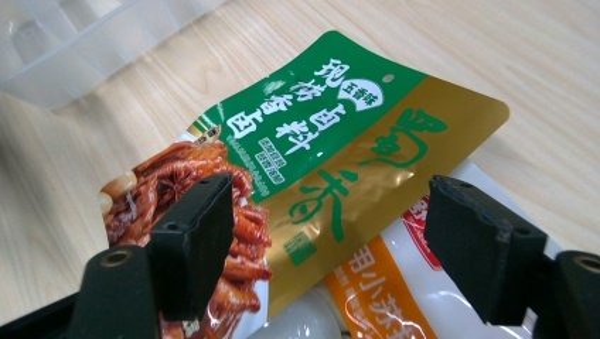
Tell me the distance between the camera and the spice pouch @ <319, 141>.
198 mm

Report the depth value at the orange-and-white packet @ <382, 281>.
148 mm

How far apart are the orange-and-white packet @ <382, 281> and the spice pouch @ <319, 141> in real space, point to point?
92 mm

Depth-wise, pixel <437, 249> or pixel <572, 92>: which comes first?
pixel <437, 249>

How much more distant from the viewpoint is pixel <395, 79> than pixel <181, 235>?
140 mm

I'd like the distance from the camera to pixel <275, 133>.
210 mm

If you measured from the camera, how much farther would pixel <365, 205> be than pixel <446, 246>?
73 mm

